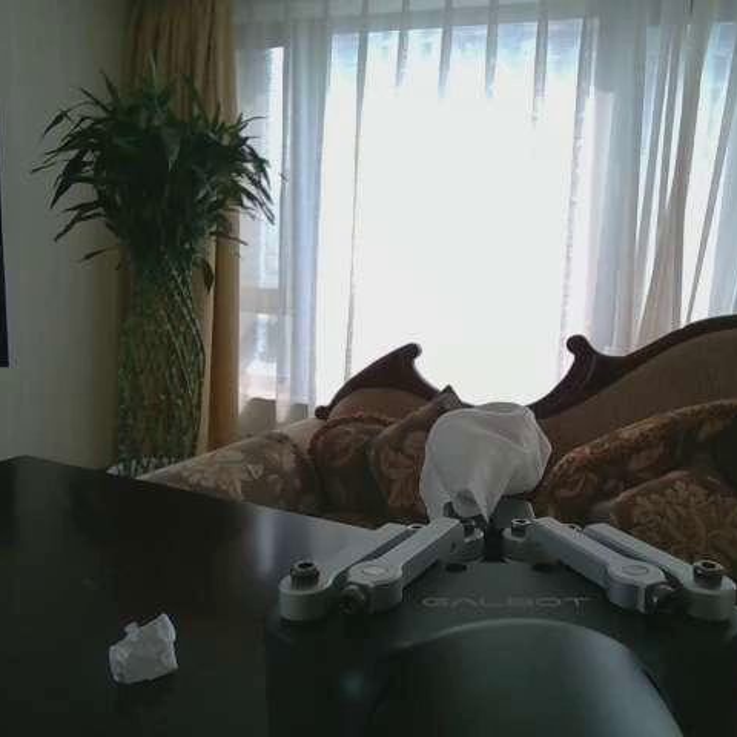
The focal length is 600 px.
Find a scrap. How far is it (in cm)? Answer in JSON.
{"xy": [143, 650], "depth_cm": 44.9}
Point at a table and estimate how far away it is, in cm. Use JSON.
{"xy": [63, 567], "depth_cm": 60.9}
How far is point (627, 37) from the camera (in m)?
2.250
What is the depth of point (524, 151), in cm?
241.7
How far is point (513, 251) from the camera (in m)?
2.480
